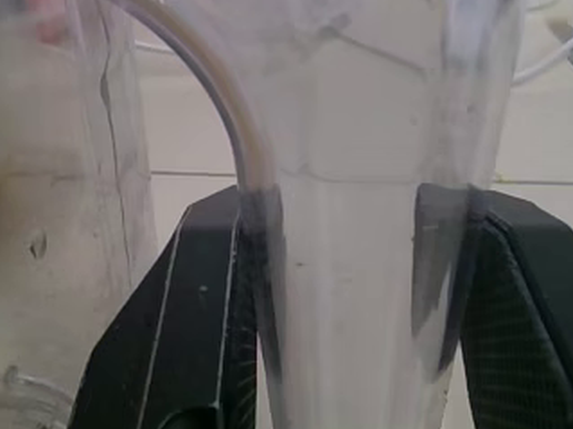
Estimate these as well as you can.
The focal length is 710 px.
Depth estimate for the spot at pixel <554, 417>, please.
6.4cm.
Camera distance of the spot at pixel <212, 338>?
6.5cm.
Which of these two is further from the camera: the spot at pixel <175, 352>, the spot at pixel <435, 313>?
The spot at pixel <435, 313>.
